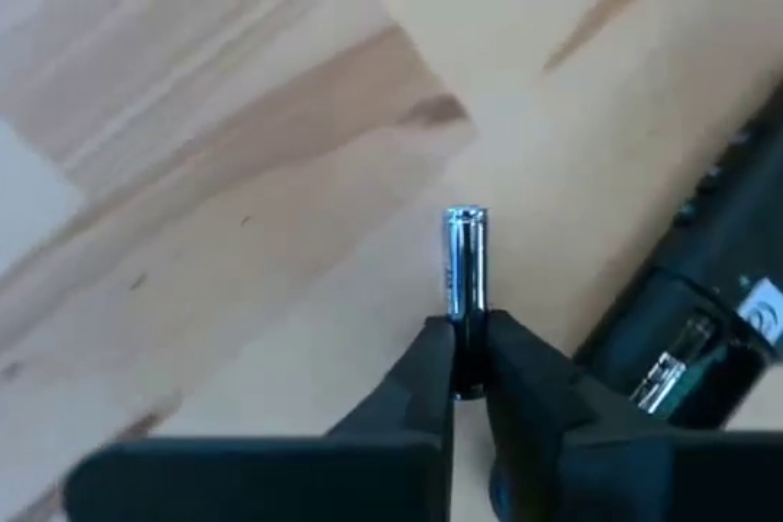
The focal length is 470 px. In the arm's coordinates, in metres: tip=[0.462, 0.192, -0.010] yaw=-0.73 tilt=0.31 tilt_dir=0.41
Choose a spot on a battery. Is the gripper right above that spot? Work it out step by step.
Battery: pixel (466, 268)
Going straight down, the gripper lands at: (470, 342)
Error right in the image ≈ -0.004 m
Error up in the image ≈ 0.018 m
Image right, in the arm's axes = (cos(yaw), sin(yaw)) = (cos(-0.73), sin(-0.73)) = (0.745, -0.667)
Image up, in the arm's axes = (-sin(yaw), cos(yaw)) = (0.667, 0.745)
Move = error right * image right + error up * image up = -0.004 * (0.745, -0.667) + 0.018 * (0.667, 0.745) = (0.009, 0.016) m
Goal = tip + move = (0.462, 0.192) + (0.009, 0.016) = (0.471, 0.208) m
Distance to move = sqrt(0.009^2 + 0.016^2) = 0.018 m
Lined up (within 0.02 m)? 0.018 < 0.02, so yes
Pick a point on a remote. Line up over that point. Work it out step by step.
Remote: pixel (753, 311)
Going straight down, the gripper lands at: (470, 342)
Error right in the image ≈ 0.052 m
Error up in the image ≈ 0.011 m
Image right, in the arm's axes = (cos(yaw), sin(yaw)) = (cos(-0.73), sin(-0.73)) = (0.745, -0.667)
Image up, in the arm's axes = (-sin(yaw), cos(yaw)) = (0.667, 0.745)
Move = error right * image right + error up * image up = 0.052 * (0.745, -0.667) + 0.011 * (0.667, 0.745) = (0.046, -0.026) m
Goal = tip + move = (0.462, 0.192) + (0.046, -0.026) = (0.508, 0.166) m
Distance to move = sqrt(0.046^2 + (-0.026)^2) = 0.053 m
Lined up before moving (within 0.02 m)? 0.053 >= 0.02, so no
